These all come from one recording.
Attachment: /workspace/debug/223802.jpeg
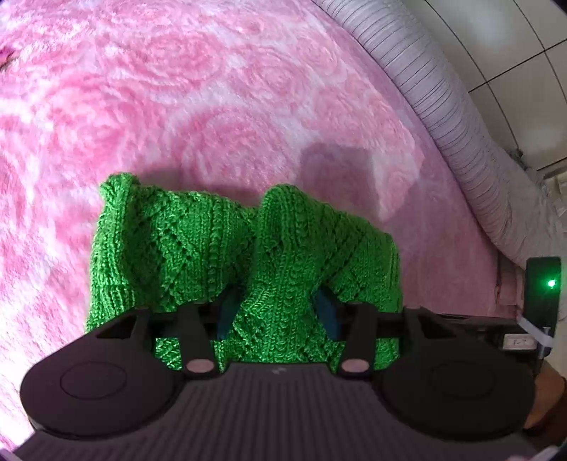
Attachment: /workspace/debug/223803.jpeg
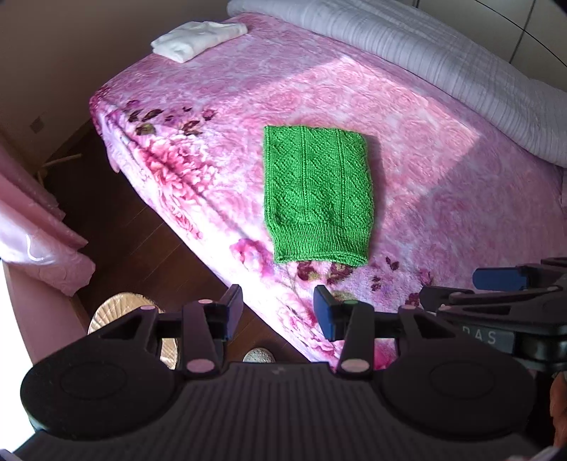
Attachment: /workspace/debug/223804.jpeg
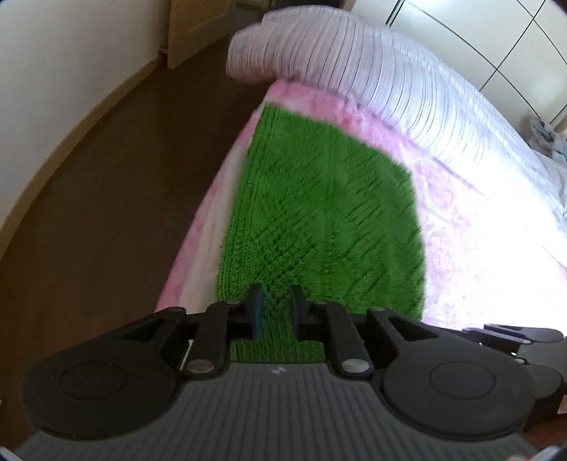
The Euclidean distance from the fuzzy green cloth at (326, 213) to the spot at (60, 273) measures 33.4 inches.
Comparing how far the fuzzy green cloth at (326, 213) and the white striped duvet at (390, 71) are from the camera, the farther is the white striped duvet.
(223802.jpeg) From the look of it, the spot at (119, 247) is 4.4 inches from the camera.
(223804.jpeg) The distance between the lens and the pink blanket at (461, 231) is 18.0 inches.
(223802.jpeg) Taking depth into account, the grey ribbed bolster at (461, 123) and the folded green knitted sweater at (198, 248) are 24.2 inches apart.
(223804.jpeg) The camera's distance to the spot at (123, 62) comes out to 32.0 inches.
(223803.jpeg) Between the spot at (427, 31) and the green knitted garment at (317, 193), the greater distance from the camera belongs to the spot at (427, 31).
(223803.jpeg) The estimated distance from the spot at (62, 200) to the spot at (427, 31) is 73.9 inches.
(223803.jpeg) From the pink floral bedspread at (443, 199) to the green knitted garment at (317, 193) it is 11.7 inches.
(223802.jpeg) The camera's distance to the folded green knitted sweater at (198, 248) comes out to 5.4 inches.
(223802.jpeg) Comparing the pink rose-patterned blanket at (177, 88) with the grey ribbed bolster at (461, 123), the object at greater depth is the grey ribbed bolster.
